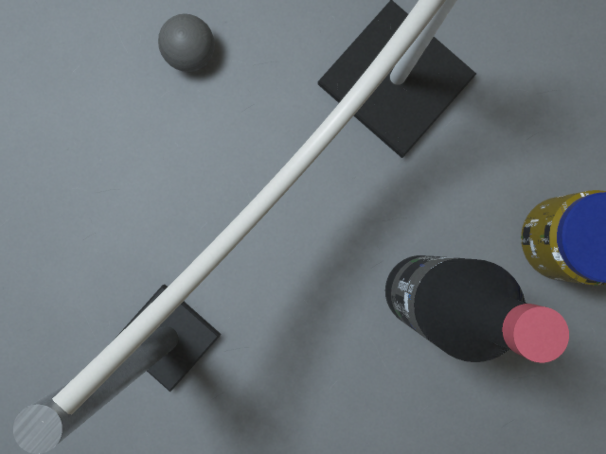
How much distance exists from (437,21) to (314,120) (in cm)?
20.7

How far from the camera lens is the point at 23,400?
60.1 cm

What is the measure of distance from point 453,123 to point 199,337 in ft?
1.151

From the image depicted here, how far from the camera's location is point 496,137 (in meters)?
0.615

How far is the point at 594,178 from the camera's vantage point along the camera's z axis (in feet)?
2.018

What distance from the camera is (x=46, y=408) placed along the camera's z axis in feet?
0.979

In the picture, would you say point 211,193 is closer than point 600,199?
No

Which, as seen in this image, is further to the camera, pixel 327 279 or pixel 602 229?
pixel 327 279

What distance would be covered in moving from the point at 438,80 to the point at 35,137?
1.417 ft

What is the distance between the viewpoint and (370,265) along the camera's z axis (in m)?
0.609

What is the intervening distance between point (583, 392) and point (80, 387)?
519mm

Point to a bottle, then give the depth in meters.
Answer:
(472, 309), 0.375 meters

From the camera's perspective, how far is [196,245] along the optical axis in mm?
608

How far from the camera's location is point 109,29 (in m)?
0.615

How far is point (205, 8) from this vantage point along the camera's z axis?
2.024ft

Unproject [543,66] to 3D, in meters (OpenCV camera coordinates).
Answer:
(0.259, -0.173, 0.619)

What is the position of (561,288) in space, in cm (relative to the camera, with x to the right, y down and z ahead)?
(27.5, 6.5, 61.1)
